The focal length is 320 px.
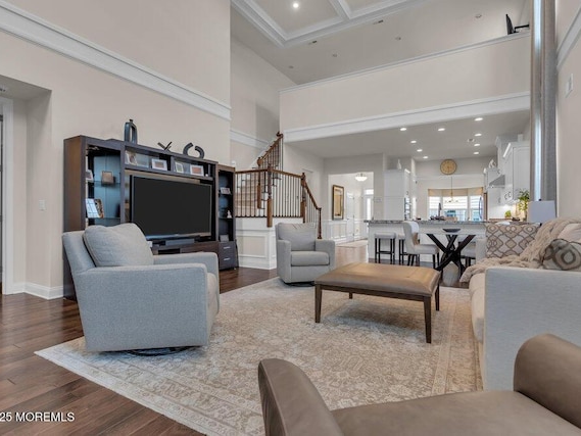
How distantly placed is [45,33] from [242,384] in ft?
14.4

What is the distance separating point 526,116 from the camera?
5.68 m

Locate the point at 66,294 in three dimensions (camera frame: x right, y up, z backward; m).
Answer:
(-2.60, -0.89, -3.76)

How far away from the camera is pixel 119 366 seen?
6.70 ft

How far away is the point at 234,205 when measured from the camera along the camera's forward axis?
19.9ft

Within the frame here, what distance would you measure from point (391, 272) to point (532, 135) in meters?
3.36

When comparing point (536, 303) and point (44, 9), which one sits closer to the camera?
point (536, 303)

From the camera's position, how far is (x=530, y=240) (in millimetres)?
3560

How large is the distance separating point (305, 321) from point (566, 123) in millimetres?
3850

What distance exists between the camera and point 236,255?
5835 mm

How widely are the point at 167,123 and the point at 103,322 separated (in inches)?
153

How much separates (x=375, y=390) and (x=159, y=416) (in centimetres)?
111

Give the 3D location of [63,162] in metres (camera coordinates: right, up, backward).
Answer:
(-2.72, 0.66, -3.88)

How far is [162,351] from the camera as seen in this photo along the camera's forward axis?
224cm

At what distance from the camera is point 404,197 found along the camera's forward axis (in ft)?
30.0

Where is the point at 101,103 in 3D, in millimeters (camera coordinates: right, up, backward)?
(-2497, 1515, -4258)

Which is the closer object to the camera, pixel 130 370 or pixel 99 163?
pixel 130 370

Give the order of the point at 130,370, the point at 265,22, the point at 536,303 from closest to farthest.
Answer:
the point at 536,303
the point at 130,370
the point at 265,22

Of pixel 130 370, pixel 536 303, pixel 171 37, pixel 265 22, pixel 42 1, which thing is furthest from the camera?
pixel 265 22

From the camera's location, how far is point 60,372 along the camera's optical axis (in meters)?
1.99

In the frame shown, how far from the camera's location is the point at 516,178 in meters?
5.21

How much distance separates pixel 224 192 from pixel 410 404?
544 cm
